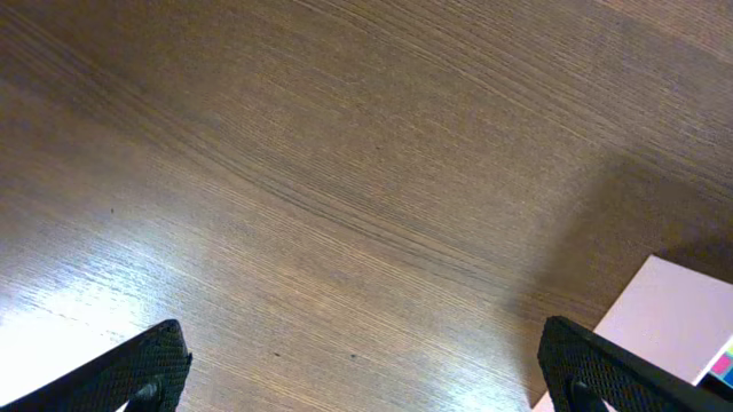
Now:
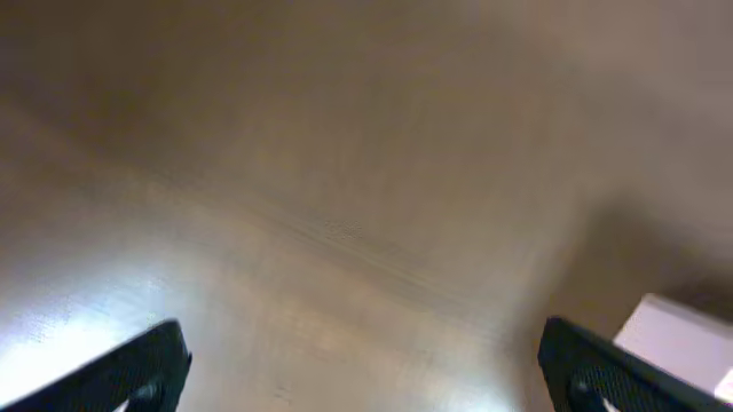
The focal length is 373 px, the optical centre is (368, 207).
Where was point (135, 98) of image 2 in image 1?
[112, 56]
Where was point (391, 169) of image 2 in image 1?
[387, 127]
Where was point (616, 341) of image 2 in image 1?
[621, 300]
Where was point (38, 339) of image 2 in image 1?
[31, 309]
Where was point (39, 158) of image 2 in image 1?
[14, 123]
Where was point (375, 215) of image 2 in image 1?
[371, 176]
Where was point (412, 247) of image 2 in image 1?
[411, 208]
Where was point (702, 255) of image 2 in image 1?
[713, 211]
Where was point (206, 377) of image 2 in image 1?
[204, 344]
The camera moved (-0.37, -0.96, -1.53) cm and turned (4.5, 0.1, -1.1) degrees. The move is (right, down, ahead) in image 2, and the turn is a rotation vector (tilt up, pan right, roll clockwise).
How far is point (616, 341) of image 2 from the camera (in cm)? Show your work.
Match in image 1: (621, 300)
Lens distortion: small
Without the rotation = (621, 300) rotated by (-4.5, -0.1, 1.1) degrees = (624, 337)
Shift in x = 624 - 616 = 8 px, too small to triangulate
Estimated depth ≈ 34.3 cm
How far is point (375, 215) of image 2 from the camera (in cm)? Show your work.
Match in image 1: (371, 176)
Lens distortion: small
Without the rotation = (371, 176) rotated by (-4.5, -0.1, 1.1) degrees = (371, 205)
Shift in y = 205 - 215 = -10 px
Pixels from centre = 205 - 207 = -2 px
Depth = (focal length × move down - pixels from centre × move ahead) / shift = (373 × (-0.96) - (-2) × (-1.53)) / (-10) = (-358.08 - 3.06) / (-10) = -361.14 / (-10) = 36.1 cm
